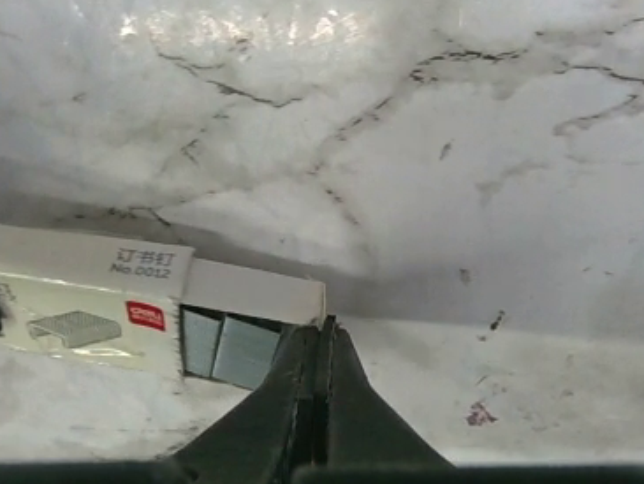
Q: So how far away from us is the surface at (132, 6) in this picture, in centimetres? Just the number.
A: 13.0
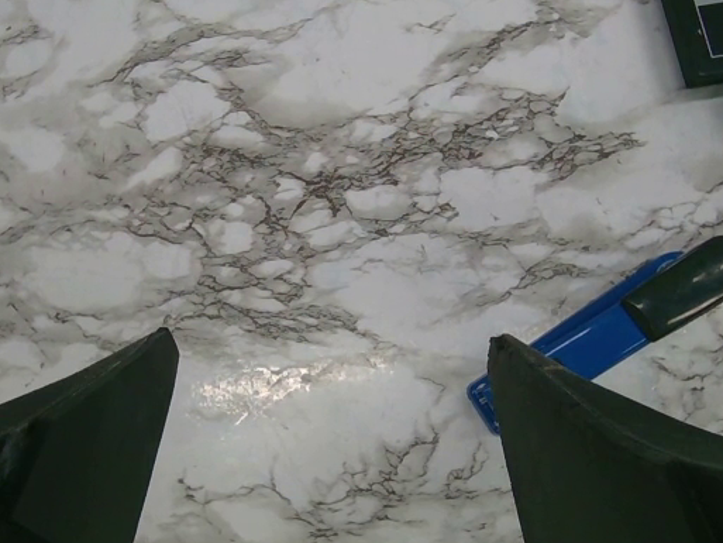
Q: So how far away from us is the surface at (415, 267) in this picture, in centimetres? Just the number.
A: 32.9
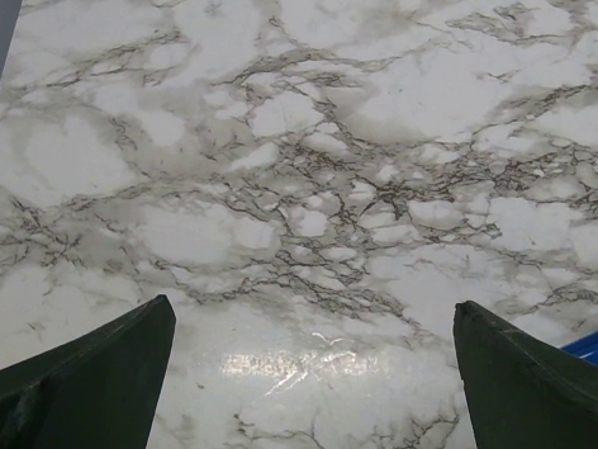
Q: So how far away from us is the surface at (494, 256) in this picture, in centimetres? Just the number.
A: 34.0
